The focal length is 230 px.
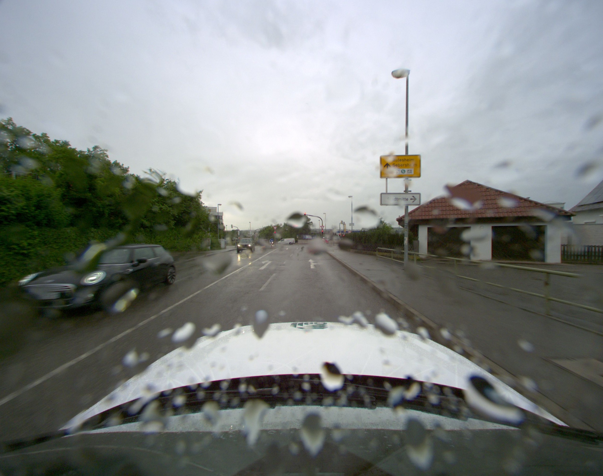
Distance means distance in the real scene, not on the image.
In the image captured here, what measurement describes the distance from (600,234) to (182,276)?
24465 mm

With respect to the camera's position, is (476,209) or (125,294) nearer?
(125,294)

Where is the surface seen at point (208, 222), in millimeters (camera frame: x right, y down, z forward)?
(-15890, -2278, 36815)

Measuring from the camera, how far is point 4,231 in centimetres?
667

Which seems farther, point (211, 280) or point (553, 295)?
point (211, 280)

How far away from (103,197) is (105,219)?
1088 mm

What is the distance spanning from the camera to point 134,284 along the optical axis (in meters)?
5.83

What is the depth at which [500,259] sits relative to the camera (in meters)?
13.9

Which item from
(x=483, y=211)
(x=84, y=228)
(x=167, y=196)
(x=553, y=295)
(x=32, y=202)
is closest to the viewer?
(x=553, y=295)

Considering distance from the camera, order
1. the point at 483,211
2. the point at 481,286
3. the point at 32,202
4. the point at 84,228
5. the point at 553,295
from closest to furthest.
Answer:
the point at 553,295 → the point at 481,286 → the point at 32,202 → the point at 84,228 → the point at 483,211

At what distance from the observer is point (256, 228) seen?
3554cm

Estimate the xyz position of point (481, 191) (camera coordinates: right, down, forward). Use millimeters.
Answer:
(11466, -2925, 14677)

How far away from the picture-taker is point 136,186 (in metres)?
14.5

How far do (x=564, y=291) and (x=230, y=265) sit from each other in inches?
520

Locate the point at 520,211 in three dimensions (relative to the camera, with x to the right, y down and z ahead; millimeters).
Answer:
(12576, -1444, 13199)

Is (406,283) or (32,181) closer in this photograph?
(406,283)

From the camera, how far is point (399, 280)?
23.0ft

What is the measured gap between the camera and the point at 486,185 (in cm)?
1466

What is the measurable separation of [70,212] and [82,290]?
645cm

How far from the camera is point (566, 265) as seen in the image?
12.4 meters

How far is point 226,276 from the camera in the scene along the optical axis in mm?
9105

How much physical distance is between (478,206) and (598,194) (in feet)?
48.4

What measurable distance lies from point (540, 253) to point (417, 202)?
1035 centimetres
